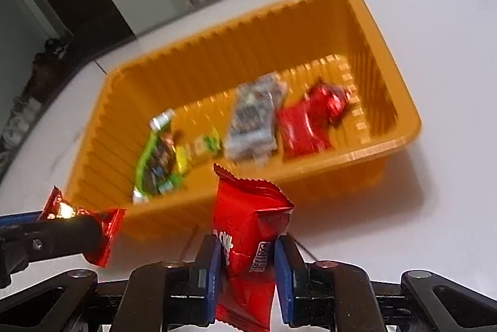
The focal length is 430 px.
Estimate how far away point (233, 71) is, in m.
0.43
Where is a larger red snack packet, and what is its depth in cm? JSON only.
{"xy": [252, 211], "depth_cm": 14.3}
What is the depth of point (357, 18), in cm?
33.0
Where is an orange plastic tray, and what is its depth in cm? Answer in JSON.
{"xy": [319, 33], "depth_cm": 40.2}
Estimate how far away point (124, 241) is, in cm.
36.5
